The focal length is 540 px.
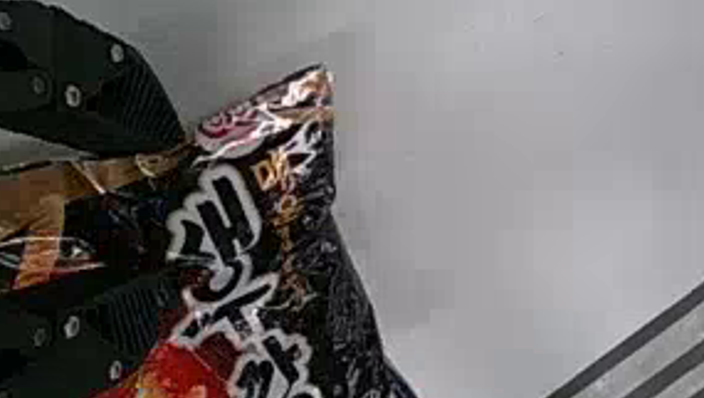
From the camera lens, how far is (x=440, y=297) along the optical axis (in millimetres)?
364

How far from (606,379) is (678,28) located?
3009mm

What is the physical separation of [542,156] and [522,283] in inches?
4.53

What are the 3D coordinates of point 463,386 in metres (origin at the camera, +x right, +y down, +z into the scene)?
(0.094, 0.160, 0.452)

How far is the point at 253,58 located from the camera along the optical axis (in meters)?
0.217

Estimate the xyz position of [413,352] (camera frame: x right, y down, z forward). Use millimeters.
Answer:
(45, 112, 389)

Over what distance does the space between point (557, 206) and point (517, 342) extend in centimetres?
14.4

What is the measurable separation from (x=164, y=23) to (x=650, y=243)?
1.350ft

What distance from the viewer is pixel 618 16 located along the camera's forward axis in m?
0.279

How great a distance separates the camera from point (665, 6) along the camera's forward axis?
0.943 ft

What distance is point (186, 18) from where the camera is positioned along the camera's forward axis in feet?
0.650

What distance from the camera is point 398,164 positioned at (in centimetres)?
28.1

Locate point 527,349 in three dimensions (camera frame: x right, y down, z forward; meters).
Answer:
(0.151, 0.130, 0.459)

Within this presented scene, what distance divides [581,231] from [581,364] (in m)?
0.208

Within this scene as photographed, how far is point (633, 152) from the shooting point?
35.4cm

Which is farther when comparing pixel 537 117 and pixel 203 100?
pixel 537 117

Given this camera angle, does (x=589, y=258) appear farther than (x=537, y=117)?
Yes

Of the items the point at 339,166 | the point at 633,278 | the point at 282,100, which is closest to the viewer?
the point at 282,100

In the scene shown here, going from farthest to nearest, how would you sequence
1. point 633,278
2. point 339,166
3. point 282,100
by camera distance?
point 633,278 > point 339,166 > point 282,100

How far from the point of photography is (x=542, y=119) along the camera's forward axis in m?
0.302

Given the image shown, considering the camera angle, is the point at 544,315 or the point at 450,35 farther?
the point at 544,315

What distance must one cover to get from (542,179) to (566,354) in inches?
9.60

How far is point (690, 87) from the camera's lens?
1.104 ft
